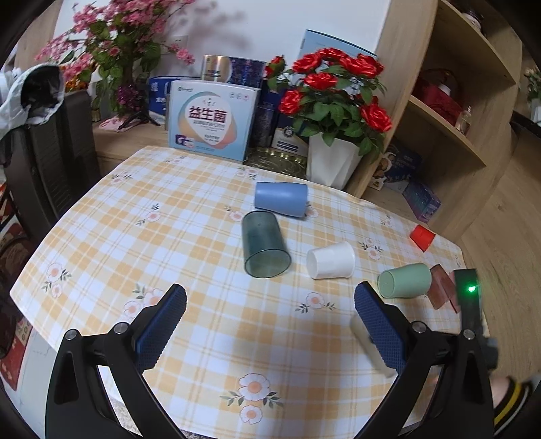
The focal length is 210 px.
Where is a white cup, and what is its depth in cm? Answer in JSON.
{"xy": [333, 261], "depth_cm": 32.0}
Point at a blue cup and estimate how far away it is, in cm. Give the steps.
Position in the image: (286, 199)
Edges: (255, 194), (307, 201)
Size in pixels = √((307 − 255)² + (201 − 194)²) = 52 px
Actual size ≈ 10.6 cm
Distance = focal length × actual size ÷ size in pixels = 210 × 10.6 ÷ 52 = 42.8 cm
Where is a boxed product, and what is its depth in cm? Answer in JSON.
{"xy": [211, 116], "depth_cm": 55.5}
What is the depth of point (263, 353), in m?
0.236
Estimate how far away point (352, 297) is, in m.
0.336
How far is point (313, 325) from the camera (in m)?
0.282
